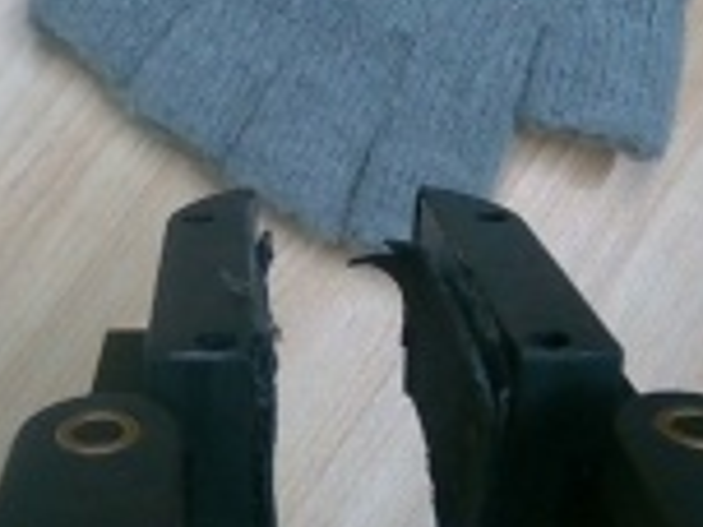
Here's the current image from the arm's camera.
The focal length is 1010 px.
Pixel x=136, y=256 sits 7.0 in from the camera.
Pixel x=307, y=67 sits 7.2 in from the camera.
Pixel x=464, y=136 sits 7.4 in from the camera.
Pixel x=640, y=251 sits 8.0 in from the camera.
